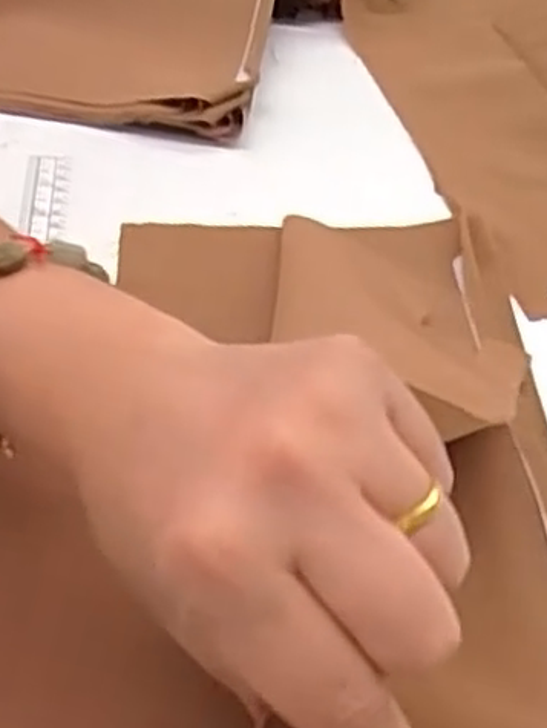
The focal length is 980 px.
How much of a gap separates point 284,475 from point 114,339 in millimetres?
90

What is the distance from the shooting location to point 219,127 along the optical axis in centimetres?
53.4

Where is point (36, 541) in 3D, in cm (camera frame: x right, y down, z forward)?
(-8.8, 6.5, 35.7)

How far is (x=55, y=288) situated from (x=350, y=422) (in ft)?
0.380

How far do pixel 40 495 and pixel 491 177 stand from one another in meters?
0.306

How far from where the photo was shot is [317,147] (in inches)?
21.45

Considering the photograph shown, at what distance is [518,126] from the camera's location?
56.4 centimetres

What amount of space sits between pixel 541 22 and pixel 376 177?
0.565 feet

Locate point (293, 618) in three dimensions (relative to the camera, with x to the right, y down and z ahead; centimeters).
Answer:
(0.4, 5.1, 19.9)

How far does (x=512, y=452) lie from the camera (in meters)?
0.397

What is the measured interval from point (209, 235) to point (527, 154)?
18.9 cm

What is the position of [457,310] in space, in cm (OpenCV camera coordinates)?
(8.5, -2.5, 46.0)

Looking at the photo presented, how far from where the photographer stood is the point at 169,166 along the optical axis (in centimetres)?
53.3

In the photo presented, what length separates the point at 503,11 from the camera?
62.3cm

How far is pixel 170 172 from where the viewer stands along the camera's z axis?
0.534m

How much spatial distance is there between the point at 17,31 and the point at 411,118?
245mm

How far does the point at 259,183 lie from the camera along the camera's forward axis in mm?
525

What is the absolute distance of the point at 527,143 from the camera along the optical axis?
1.816 feet

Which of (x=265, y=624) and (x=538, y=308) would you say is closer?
(x=265, y=624)
